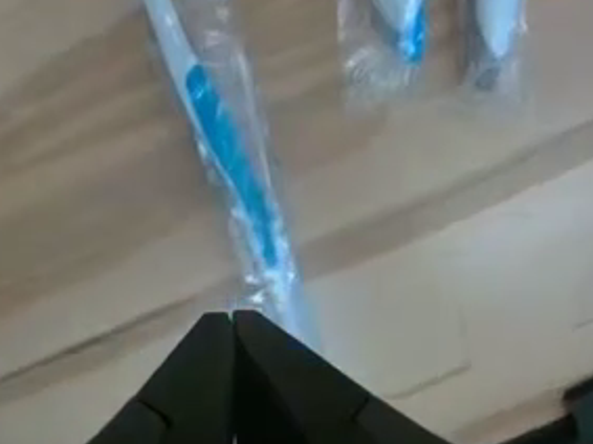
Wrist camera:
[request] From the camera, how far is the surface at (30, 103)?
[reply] Approximately 14.9 centimetres.
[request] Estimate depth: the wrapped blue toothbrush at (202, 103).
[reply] Approximately 16.0 centimetres.
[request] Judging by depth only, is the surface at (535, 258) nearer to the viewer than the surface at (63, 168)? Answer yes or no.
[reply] No.
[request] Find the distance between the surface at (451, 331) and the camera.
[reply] Approximately 24.7 centimetres.
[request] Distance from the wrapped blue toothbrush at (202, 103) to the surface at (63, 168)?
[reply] Approximately 3.8 centimetres.
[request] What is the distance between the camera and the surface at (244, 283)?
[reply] Approximately 20.1 centimetres.
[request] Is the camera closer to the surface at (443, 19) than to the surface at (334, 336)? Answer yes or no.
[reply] Yes.
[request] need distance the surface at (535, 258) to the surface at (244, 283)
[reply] Approximately 10.1 centimetres.
